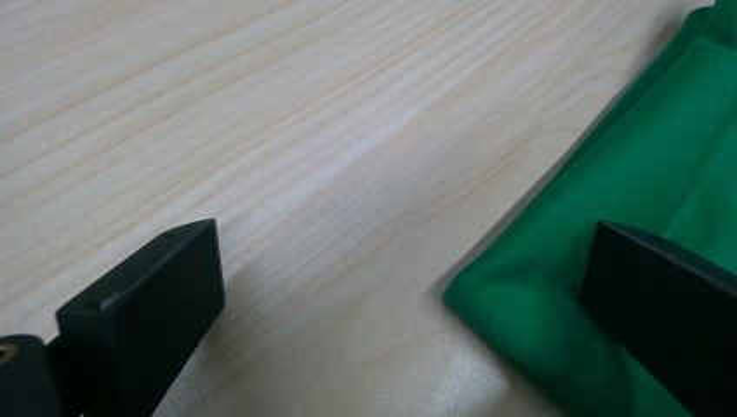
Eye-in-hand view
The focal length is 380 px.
Input: The point at (278, 350) is how far from the camera?
1. 18 cm 2. 9 cm
Output: 2
Input: The point at (527, 152) — depth?
1. 7 cm 2. 12 cm 3. 23 cm
Output: 2
Input: Work out how far the point at (633, 66) is from the camera's viewpoint.
1. 7 cm 2. 14 cm
Output: 2
Input: Along the viewing direction, how far away is the point at (458, 308)?
1. 14 cm 2. 9 cm 3. 6 cm
Output: 2
Input: Give an estimate of the distance between the point at (458, 308) and the point at (68, 56).
1. 16 cm 2. 9 cm
Output: 1
Input: As seen in the photo, which lies farther from the camera: the point at (390, 377) or the point at (287, 92)?
1. the point at (287, 92) 2. the point at (390, 377)
Output: 1
Input: Could you tell me how far apart the point at (527, 152) and the point at (287, 92) really are?
1. 5 cm 2. 25 cm 3. 14 cm 4. 8 cm
Output: 4
